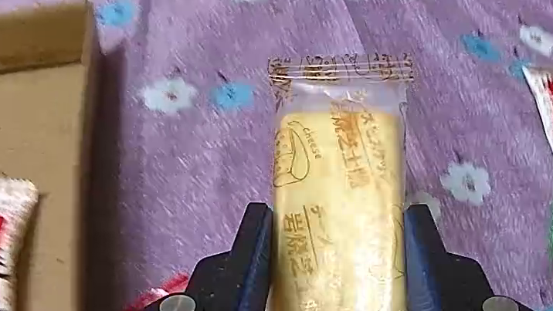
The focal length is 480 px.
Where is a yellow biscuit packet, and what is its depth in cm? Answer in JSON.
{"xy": [340, 272], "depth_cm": 11.0}
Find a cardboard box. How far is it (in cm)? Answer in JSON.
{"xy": [5, 87], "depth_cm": 21.9}
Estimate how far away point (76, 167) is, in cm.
15.3
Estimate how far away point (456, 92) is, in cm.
24.6
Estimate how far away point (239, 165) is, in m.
0.20
